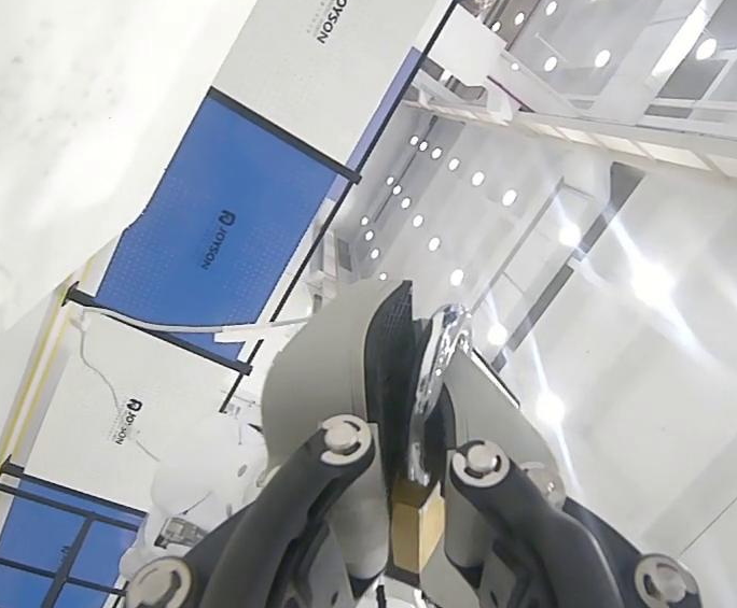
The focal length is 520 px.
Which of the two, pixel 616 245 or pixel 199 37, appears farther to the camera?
pixel 616 245

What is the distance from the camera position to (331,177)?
118.74 inches

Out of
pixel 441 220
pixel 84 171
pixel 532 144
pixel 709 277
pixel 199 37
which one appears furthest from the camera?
pixel 441 220

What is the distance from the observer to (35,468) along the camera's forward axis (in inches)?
156.48

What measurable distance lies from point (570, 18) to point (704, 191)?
5.478 m

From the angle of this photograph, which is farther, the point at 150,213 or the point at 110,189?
the point at 150,213

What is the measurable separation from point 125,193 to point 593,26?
11.204 metres

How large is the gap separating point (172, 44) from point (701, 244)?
24.603 ft

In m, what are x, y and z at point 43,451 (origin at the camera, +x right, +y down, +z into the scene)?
(-2.388, 1.087, 3.911)

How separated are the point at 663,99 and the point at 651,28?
4.489 feet

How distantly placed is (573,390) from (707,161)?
357.2cm

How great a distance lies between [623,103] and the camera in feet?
25.993

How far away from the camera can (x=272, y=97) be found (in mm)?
2821

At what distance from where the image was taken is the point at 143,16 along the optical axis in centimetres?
29.7

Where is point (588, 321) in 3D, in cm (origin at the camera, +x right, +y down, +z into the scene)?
(335.5, 25.4, 752.6)

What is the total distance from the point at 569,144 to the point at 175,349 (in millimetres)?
7829

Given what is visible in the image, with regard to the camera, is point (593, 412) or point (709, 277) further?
point (593, 412)

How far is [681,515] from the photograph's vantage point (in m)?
5.483

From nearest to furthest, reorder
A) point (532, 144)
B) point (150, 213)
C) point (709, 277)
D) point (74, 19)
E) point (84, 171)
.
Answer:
point (74, 19) < point (84, 171) < point (150, 213) < point (709, 277) < point (532, 144)

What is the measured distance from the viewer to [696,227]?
21.262ft

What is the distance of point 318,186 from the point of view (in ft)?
9.969

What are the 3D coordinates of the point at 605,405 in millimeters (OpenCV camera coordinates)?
(3314, 1416, 6832)

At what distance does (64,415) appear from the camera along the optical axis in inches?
148.83
